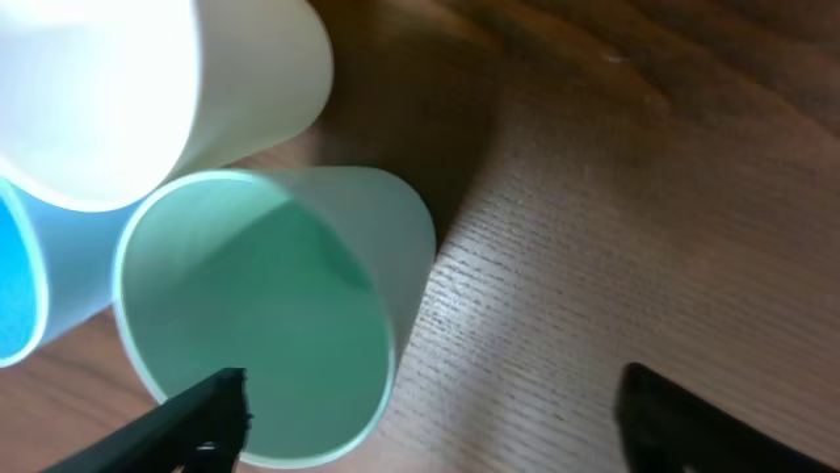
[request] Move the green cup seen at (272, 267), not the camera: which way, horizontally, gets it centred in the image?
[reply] Right.
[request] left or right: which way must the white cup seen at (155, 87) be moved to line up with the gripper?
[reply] Right.
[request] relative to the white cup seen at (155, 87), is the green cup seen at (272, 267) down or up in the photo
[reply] Down.
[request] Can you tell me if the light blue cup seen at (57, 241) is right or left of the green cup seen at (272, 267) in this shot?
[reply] Left.
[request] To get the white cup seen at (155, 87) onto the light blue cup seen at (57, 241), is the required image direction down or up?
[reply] Down.
